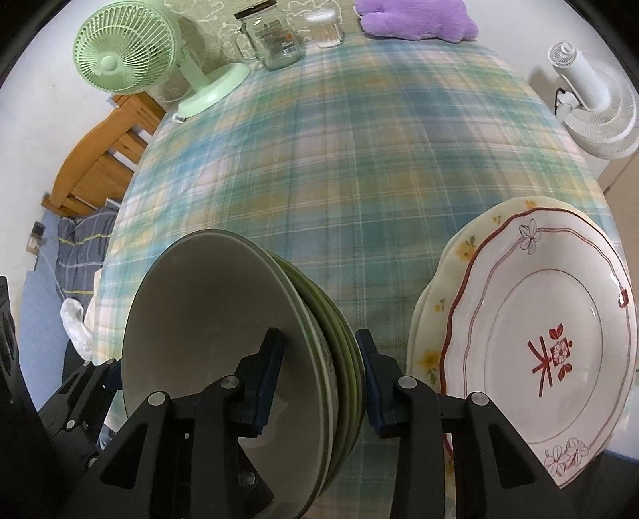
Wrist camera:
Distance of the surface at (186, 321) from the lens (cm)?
about 11.8 centimeters

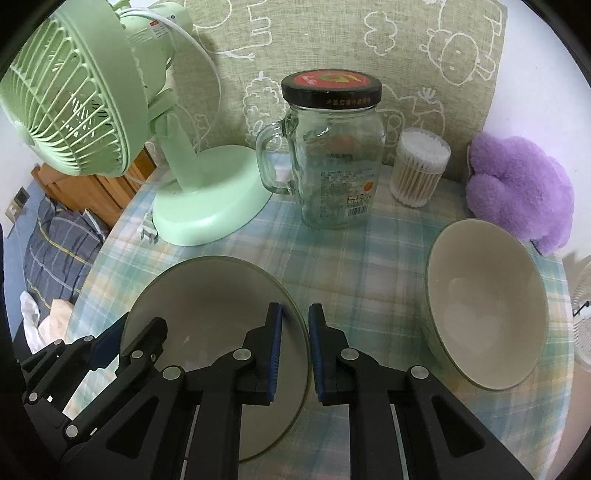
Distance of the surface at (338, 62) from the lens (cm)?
about 18.0 centimeters

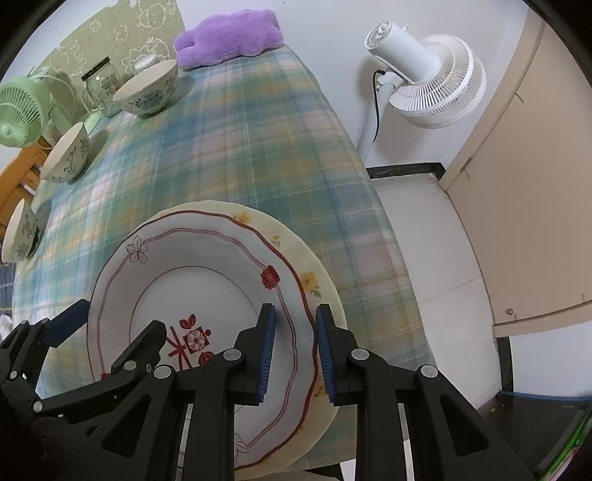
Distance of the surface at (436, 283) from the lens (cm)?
about 86.8 centimeters

